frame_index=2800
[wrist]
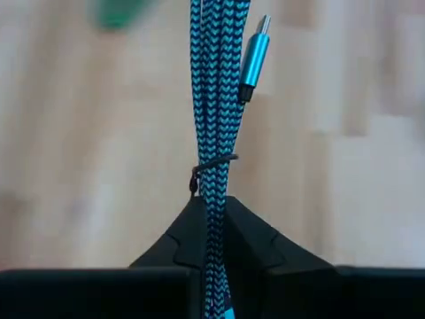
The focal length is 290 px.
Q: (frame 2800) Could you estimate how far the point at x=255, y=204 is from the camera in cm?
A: That's 24.0cm.
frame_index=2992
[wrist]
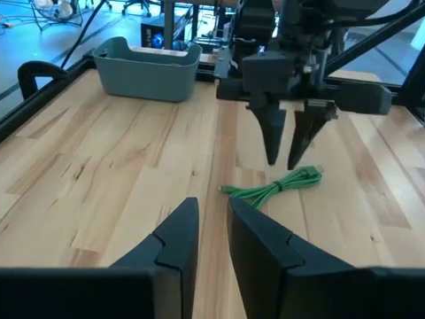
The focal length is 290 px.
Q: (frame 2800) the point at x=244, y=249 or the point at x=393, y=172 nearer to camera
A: The point at x=244, y=249, I think.
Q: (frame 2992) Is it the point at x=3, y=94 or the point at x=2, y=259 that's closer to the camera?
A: The point at x=2, y=259 is closest.
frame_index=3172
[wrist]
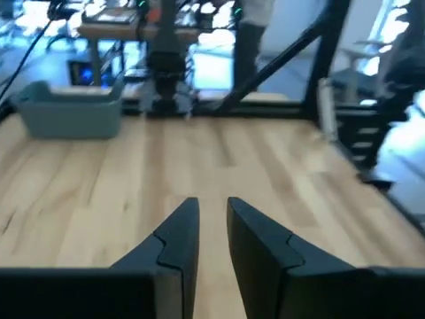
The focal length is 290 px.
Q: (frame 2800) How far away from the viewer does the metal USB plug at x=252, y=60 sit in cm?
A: Roughly 10.3cm from the viewpoint.
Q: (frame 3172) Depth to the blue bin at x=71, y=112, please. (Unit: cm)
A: Its depth is about 54.1cm.
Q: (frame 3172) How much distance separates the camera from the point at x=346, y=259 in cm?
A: I'd estimate 38.7cm.
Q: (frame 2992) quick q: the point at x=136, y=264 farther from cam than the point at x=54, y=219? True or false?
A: false
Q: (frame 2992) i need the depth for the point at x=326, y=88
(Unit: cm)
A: Close to 31.2cm.
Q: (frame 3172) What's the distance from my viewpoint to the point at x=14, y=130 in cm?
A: The point at x=14, y=130 sits about 58.1cm away.
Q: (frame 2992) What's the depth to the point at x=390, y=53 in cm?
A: Estimated at 359.3cm.
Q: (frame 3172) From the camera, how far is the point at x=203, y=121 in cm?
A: The point at x=203, y=121 sits about 70.8cm away.
